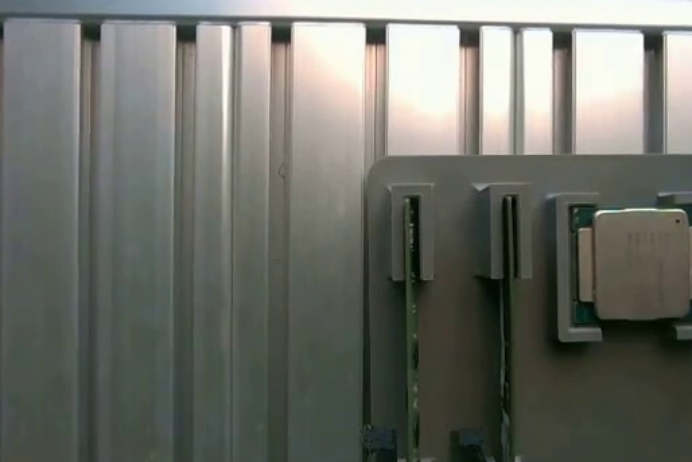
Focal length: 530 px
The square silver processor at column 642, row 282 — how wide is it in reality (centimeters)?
3.8
